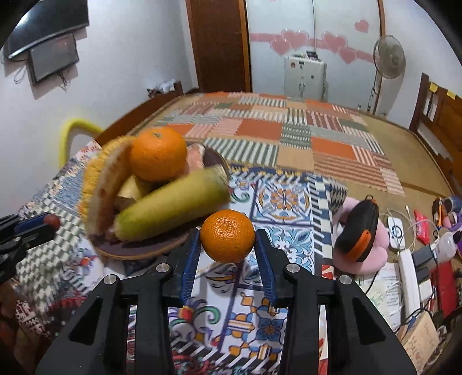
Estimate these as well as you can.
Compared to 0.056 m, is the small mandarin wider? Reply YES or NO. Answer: NO
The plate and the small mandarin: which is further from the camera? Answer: the plate
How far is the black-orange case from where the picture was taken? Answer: approximately 0.223 m
